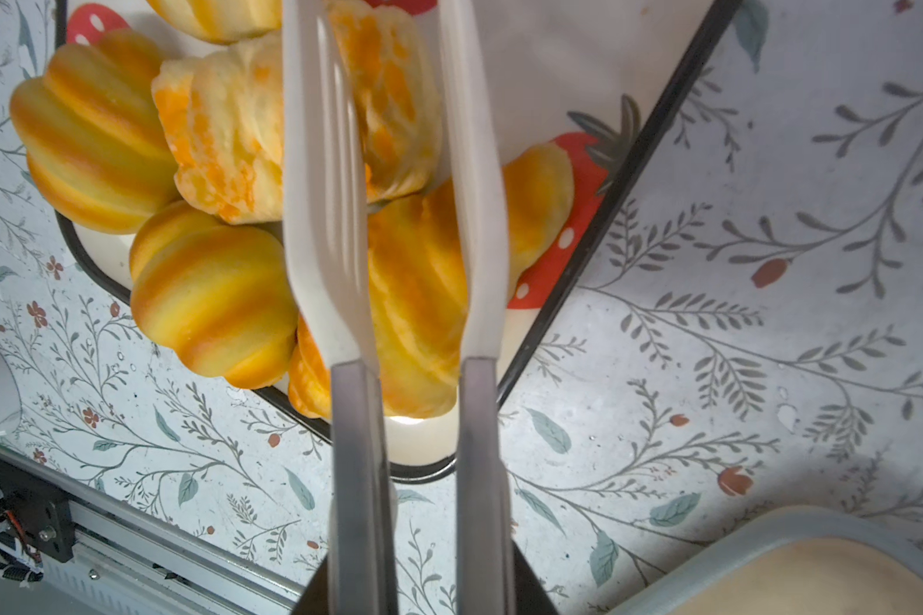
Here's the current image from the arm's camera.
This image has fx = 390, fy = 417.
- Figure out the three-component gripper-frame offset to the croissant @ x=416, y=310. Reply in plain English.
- To bring the fingertips to the croissant @ x=416, y=310, the gripper must move 4 millimetres to the left, 36 millimetres up and 62 millimetres forward.
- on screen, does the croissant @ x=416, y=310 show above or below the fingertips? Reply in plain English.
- In the image, the croissant @ x=416, y=310 is above the fingertips.
